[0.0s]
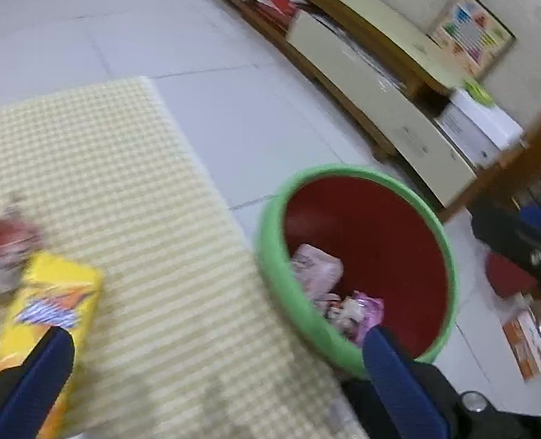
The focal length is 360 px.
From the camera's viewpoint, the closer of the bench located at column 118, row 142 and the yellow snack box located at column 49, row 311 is the yellow snack box.
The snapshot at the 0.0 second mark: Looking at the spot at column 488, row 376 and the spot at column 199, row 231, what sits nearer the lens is the spot at column 199, row 231.
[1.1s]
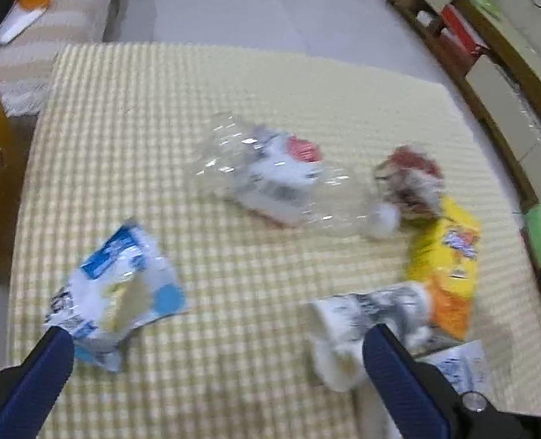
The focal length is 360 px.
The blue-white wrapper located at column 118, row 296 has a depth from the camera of 0.190 meters.
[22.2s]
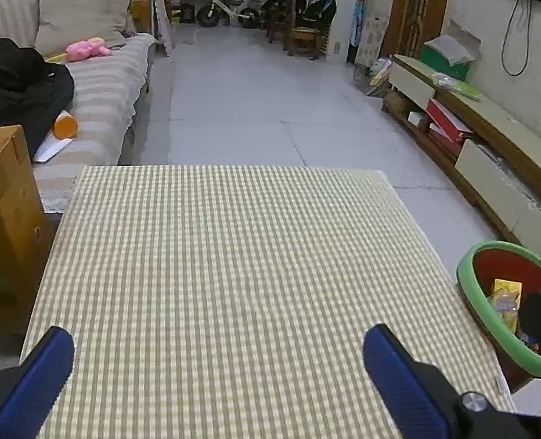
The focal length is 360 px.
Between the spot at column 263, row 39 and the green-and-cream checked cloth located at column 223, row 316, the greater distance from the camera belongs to the spot at column 263, row 39.
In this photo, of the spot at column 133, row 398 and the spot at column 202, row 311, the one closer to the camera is the spot at column 133, row 398.
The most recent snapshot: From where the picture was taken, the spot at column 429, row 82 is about 1.736 meters away.
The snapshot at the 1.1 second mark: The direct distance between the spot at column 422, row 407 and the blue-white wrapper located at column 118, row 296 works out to 0.171 meters.
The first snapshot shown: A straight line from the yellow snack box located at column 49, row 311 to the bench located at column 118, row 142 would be 0.210 meters long.
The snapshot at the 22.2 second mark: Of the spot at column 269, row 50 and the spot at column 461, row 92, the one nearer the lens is the spot at column 461, row 92.
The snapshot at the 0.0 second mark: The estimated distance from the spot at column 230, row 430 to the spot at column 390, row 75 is 1.238 meters.
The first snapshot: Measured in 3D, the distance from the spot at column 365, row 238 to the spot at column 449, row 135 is 0.841 meters.
